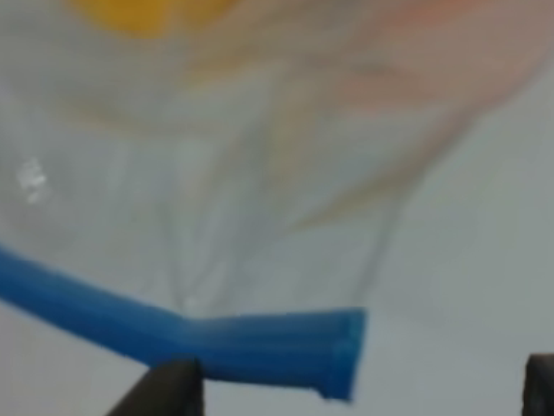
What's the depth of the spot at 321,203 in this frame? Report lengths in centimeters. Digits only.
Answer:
25.7
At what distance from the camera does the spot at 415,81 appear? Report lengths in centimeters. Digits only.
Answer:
24.5
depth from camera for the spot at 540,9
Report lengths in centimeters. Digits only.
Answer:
22.6
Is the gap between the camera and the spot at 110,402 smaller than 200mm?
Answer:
no
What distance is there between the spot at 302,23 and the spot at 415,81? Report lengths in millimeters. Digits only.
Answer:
45
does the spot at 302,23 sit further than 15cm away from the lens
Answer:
yes
